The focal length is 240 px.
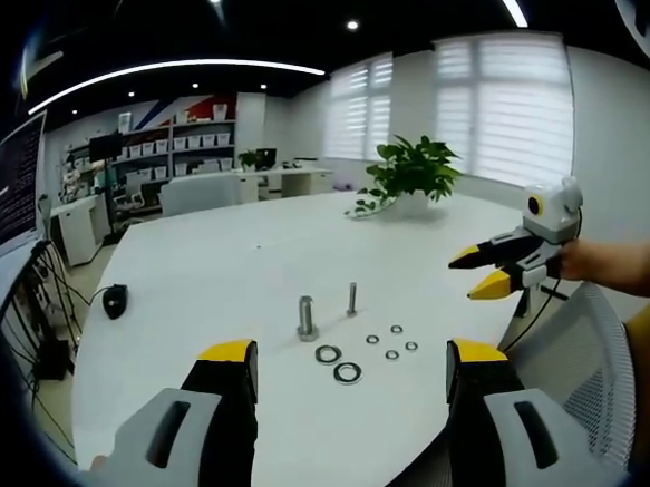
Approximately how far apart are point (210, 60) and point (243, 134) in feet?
5.69

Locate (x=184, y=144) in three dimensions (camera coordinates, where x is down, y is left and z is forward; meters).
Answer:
(-1.758, 2.577, 3.435)

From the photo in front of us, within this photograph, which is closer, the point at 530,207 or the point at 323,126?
the point at 530,207

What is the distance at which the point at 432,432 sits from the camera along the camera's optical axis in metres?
0.17

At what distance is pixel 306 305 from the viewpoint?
30.3 cm

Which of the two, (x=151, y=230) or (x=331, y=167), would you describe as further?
(x=331, y=167)

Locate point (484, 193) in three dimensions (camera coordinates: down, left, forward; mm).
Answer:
(-496, -1553, 1890)

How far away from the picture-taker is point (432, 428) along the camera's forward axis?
176mm

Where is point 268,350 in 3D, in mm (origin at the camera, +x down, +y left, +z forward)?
(149, 82, 299)

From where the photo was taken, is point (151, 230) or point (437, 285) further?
point (151, 230)

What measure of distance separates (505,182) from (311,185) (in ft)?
7.65

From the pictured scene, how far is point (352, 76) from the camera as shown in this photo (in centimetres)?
311.8

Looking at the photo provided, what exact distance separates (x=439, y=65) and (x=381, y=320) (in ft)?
9.70

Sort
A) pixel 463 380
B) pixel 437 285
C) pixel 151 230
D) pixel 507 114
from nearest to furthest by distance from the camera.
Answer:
pixel 463 380
pixel 437 285
pixel 151 230
pixel 507 114

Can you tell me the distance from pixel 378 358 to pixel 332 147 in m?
3.95

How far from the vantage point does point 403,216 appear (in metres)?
1.00

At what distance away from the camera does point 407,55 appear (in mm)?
2211

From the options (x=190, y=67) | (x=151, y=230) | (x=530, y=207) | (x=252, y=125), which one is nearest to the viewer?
(x=530, y=207)

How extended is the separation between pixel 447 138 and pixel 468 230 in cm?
182.5

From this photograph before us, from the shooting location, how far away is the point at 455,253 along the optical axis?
61.8cm

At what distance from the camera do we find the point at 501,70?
1.36 metres

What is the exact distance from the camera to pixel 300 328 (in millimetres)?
321

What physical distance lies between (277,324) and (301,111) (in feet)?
16.78
